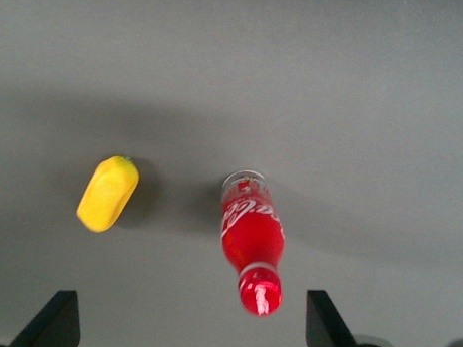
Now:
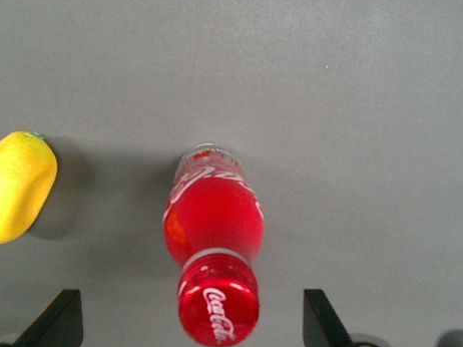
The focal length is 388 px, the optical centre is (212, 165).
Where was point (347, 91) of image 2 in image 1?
[351, 140]
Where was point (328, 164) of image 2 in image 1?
[332, 190]
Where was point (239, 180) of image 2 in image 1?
[270, 212]
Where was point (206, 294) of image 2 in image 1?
[255, 290]
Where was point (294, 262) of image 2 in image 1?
[301, 256]
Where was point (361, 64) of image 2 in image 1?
[363, 121]
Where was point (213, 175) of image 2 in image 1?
[255, 209]
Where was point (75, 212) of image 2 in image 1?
[147, 211]
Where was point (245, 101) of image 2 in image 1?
[275, 142]
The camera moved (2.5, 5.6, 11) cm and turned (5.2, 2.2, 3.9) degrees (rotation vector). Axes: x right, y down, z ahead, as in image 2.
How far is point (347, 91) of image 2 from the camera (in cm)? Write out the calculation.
Same point in image 1: (351, 140)
Lens distortion: small
Corrected for the turn = (351, 140) rotated by (-5.2, -2.2, -3.9) degrees = (333, 167)
Disparity in y = 167 - 91 = 76 px
Pixels from centre = 167 - 165 = 2 px
Depth = (focal length × move down - pixels from centre × move ahead) / disparity = (388 × 5.6 - 2 × 11) / 76 = (2172.8 - 22) / 76 = 2150.8 / 76 = 28.3 cm
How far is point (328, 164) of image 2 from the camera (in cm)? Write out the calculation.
Same point in image 1: (332, 190)
Lens distortion: small
Corrected for the turn = (332, 190) rotated by (-5.2, -2.2, -3.9) degrees = (319, 217)
Disparity in y = 217 - 164 = 53 px
Pixels from centre = 217 - 165 = 52 px
Depth = (focal length × move down - pixels from centre × move ahead) / disparity = (388 × 5.6 - 52 × 11) / 53 = (2172.8 - 572) / 53 = 1600.8 / 53 = 30.2 cm
